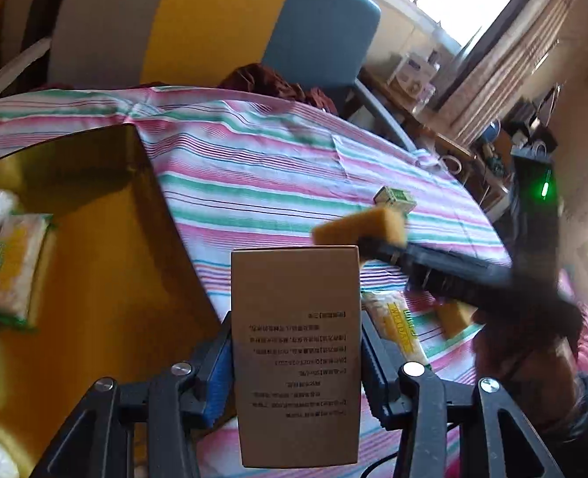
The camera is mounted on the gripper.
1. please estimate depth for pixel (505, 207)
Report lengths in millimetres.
1842 millimetres
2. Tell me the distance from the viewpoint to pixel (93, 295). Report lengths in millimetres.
168 millimetres
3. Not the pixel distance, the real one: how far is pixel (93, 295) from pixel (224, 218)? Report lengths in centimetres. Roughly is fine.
15 centimetres
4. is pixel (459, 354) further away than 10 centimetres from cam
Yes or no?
yes
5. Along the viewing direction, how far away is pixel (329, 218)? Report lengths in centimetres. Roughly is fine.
35 centimetres
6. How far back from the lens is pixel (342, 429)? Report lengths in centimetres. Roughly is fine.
8 centimetres
